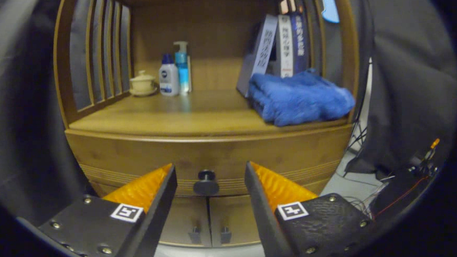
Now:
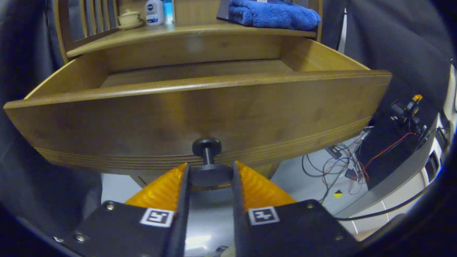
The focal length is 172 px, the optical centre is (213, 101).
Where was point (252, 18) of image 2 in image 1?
[274, 115]
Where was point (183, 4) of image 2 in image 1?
[200, 69]
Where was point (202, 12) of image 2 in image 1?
[221, 80]
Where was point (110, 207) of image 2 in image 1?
on the gripper
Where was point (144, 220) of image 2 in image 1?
on the gripper
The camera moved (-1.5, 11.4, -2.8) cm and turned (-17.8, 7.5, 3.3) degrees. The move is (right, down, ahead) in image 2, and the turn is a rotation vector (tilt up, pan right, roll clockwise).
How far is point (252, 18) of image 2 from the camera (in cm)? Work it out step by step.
Match in image 1: (274, 115)
Lens distortion: too large to triangulate
Depth ≈ 27.0 cm
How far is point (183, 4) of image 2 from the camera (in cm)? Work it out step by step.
Match in image 1: (200, 69)
Lens distortion: too large to triangulate
Depth ≈ 51.6 cm
